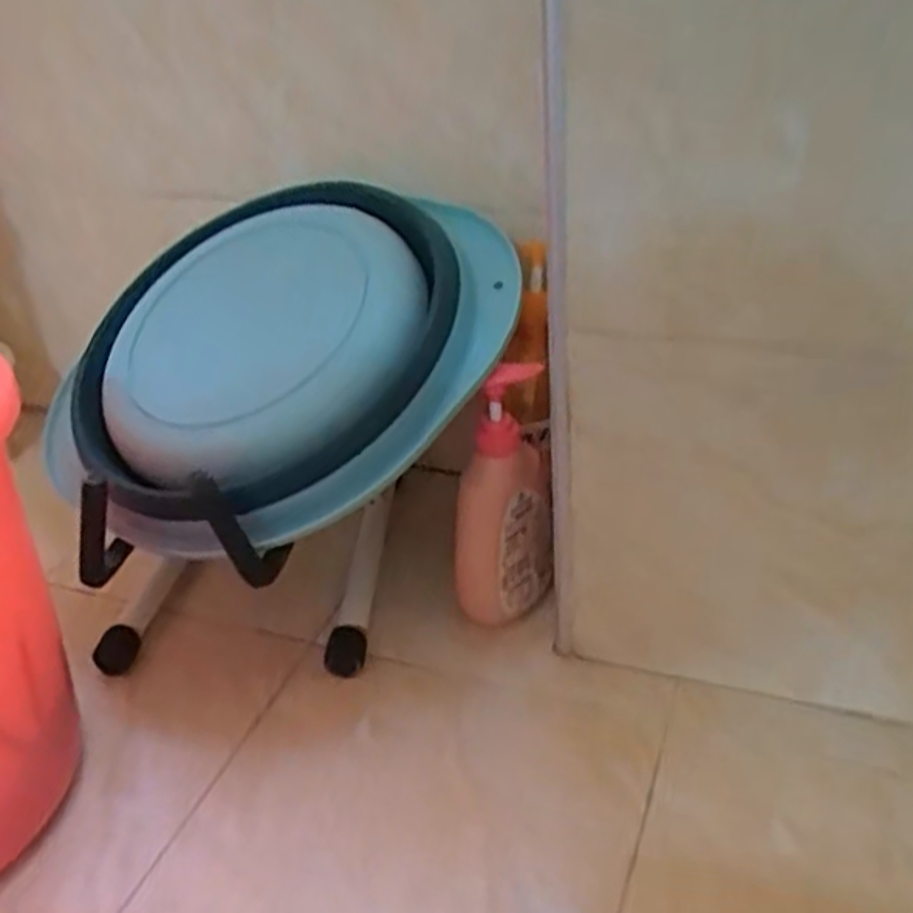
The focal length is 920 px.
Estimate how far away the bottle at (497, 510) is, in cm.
74.1
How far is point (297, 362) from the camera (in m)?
0.717
